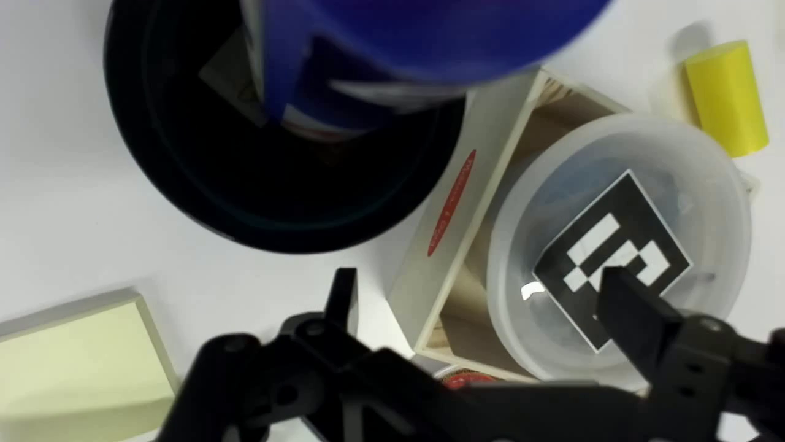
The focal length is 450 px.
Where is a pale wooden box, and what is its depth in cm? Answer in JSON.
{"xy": [424, 288], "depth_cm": 21.2}
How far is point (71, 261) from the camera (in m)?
0.216
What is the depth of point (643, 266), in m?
0.192
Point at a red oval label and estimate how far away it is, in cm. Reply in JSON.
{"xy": [451, 202], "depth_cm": 21.7}
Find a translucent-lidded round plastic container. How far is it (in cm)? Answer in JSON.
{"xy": [620, 237], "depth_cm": 18.7}
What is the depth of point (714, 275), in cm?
20.1
